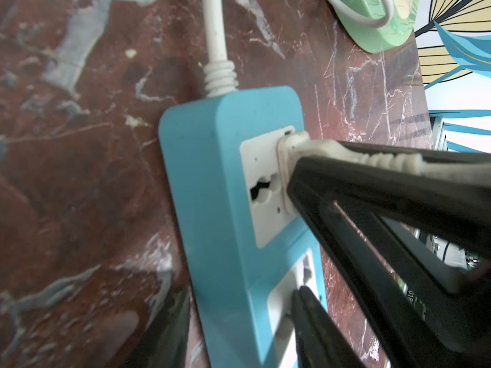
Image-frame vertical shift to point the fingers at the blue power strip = up
